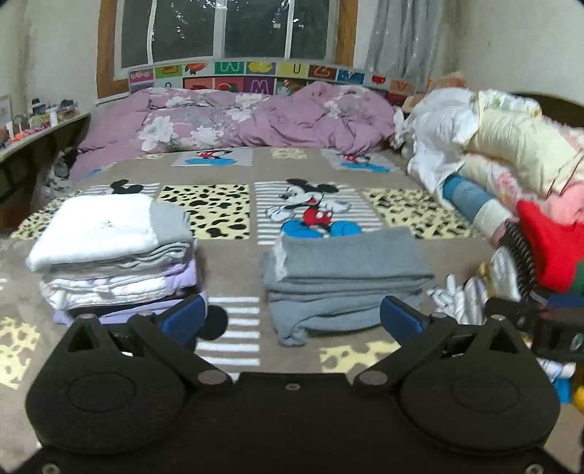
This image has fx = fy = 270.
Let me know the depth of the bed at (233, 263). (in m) From the lens, the bed at (233, 263) is about 0.463m away.
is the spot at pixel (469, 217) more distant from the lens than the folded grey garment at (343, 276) Yes.
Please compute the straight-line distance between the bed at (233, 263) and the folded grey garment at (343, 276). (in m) The 3D distance between the bed at (233, 263) and the folded grey garment at (343, 276) comes to 0.202m.
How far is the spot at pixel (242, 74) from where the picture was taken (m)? The camera sees the spot at pixel (242, 74) at a depth of 1.246m.
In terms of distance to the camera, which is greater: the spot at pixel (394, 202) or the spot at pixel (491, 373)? Between the spot at pixel (394, 202) and the spot at pixel (491, 373), the more distant from the lens is the spot at pixel (394, 202).
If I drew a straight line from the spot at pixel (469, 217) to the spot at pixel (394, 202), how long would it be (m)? The straight-line distance between the spot at pixel (469, 217) and the spot at pixel (394, 202) is 0.238m.
